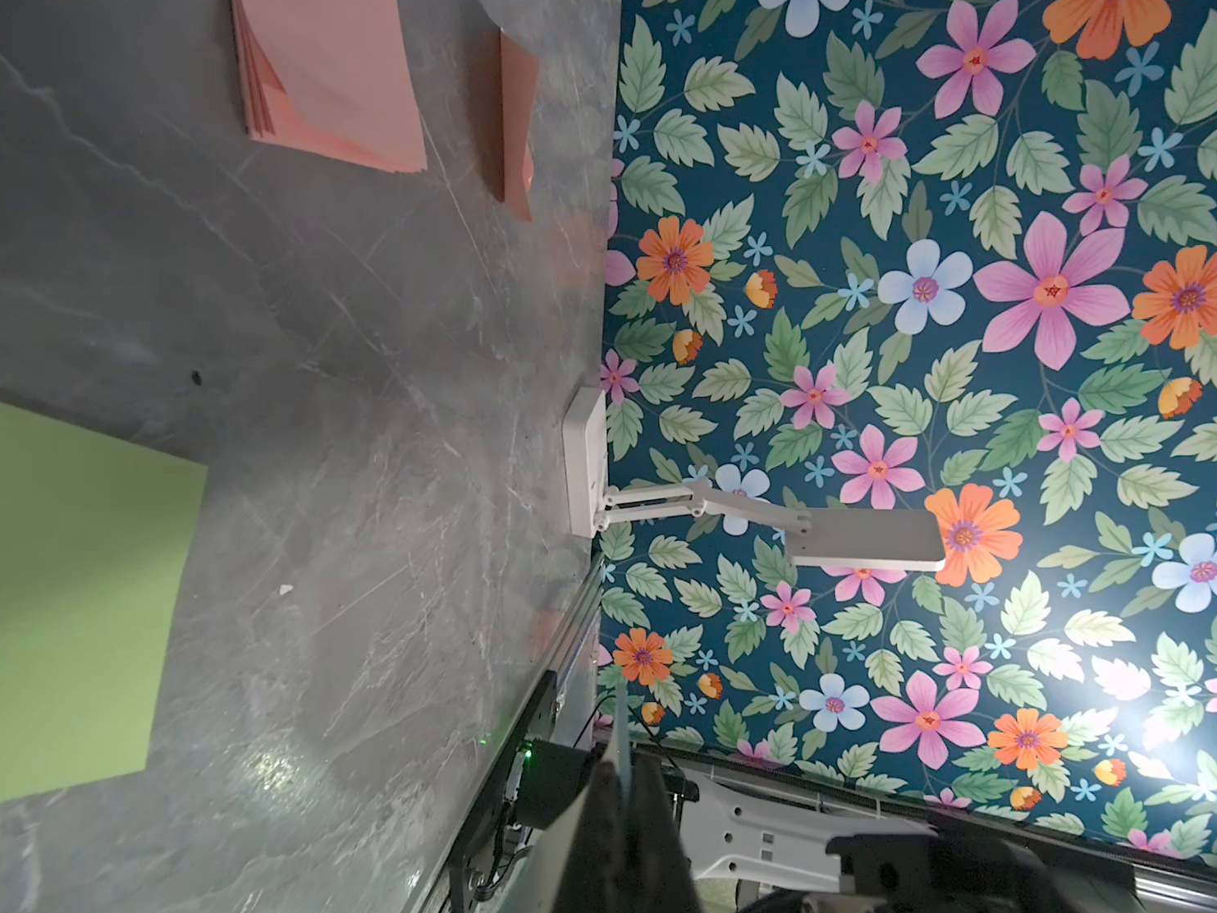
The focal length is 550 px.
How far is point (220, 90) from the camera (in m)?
0.153
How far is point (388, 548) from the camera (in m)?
0.262
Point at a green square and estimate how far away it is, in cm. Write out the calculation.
Position in the image: (35, 521)
Endpoints: (40, 416), (40, 791)
Size in the image = 791 - 416 = 375 px
Real size ~ 8.4 cm
Distance = focal length * real size / size in the image = 550 * 8.4 / 375 = 12.3 cm
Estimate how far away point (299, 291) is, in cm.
19.0
